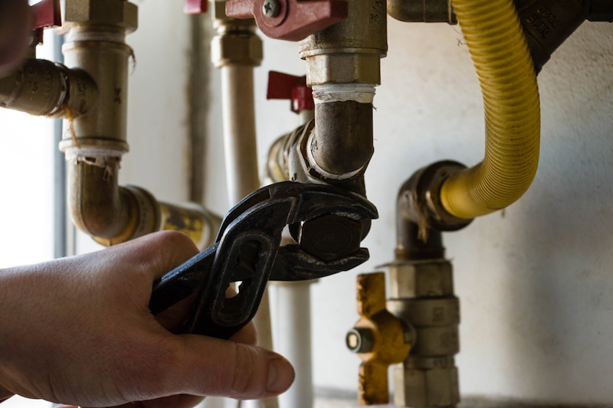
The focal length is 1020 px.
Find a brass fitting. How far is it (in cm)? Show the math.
Pixel: (430, 331)
Edges: (424, 260), (430, 406)
Apparent size = √((430 − 424)² + (406 − 260)²) = 146 px
True size ≈ 9.2 cm
Depth = focal length × true size ÷ apparent size = 1020 × 9.2 ÷ 146 = 64.3 cm
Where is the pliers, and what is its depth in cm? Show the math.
Pixel: (258, 255)
Edges: (154, 313), (356, 194)
Apparent size = √((356 − 154)² + (313 − 194)²) = 234 px
True size ≈ 11.5 cm
Depth = focal length × true size ÷ apparent size = 1020 × 11.5 ÷ 234 = 50.1 cm
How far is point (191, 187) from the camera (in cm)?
86.4
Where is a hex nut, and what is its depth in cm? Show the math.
Pixel: (343, 68)
Edges: (306, 69), (380, 67)
Apparent size = √((380 − 306)² + (69 − 67)²) = 74 px
True size ≈ 3.6 cm
Depth = focal length × true size ÷ apparent size = 1020 × 3.6 ÷ 74 = 49.6 cm
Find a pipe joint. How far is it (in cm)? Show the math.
Pixel: (429, 200)
Edges: (424, 241), (434, 163)
Apparent size = √((434 − 424)² + (241 − 163)²) = 79 px
True size ≈ 4.9 cm
Depth = focal length × true size ÷ apparent size = 1020 × 4.9 ÷ 79 = 63.3 cm
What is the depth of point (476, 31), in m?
0.49
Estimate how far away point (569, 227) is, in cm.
63.2
